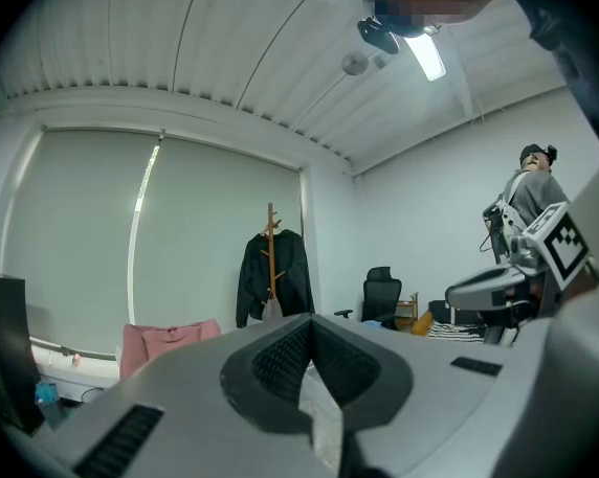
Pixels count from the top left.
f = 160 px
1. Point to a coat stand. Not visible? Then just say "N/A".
(272, 264)
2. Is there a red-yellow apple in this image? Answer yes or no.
No
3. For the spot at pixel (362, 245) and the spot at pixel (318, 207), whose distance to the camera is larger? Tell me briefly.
the spot at pixel (362, 245)
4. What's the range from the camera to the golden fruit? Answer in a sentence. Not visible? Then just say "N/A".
N/A
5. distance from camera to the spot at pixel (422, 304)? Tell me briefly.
Roughly 1.67 m from the viewpoint.
